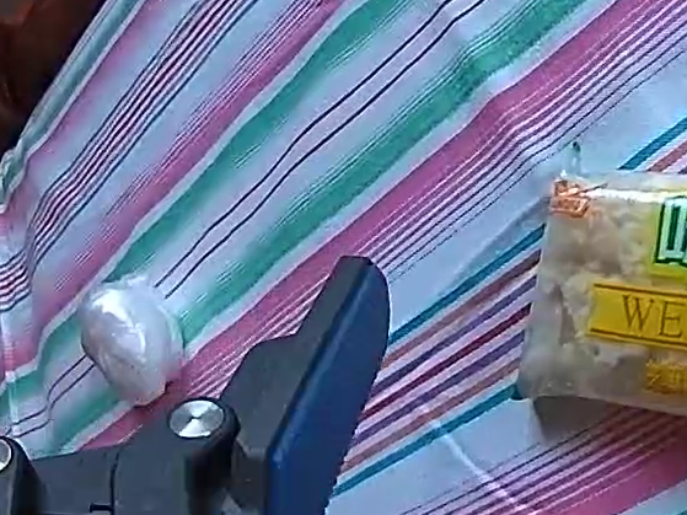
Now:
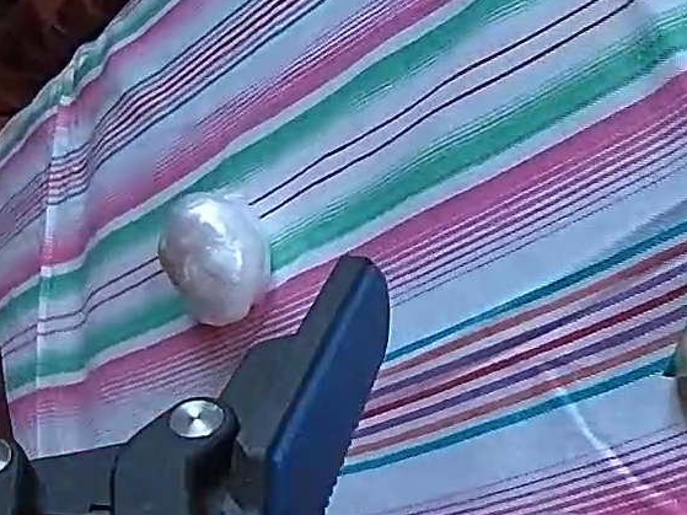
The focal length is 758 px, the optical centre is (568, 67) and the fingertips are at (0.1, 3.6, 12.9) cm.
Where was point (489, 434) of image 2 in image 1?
[386, 470]
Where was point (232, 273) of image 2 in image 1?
[138, 356]
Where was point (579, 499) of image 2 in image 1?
out of view
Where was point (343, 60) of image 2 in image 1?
[213, 132]
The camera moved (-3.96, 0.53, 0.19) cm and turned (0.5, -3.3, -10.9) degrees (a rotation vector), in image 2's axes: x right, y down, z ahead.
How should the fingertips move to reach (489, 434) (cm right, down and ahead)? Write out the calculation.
In image 1: (386, 470)
Lens distortion: too large to triangulate
Depth ~ 18.3 cm
Right of the camera ~ -2.1 cm
Down from the camera ~ 9.7 cm
Offset = (right, down, depth) - fingertips = (-2.1, 9.7, 18.3) - (0.1, 3.6, 12.9) = (-2.2, 6.1, 5.4) cm
Would closing now pinch that exact spot? no
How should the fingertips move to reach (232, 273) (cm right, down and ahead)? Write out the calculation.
In image 1: (138, 356)
Lens distortion: too large to triangulate
Depth ~ 20.7 cm
Right of the camera ~ -10.2 cm
Down from the camera ~ 6.2 cm
Offset = (right, down, depth) - fingertips = (-10.2, 6.2, 20.7) - (0.1, 3.6, 12.9) = (-10.3, 2.6, 7.8) cm
Would closing now pinch that exact spot? no
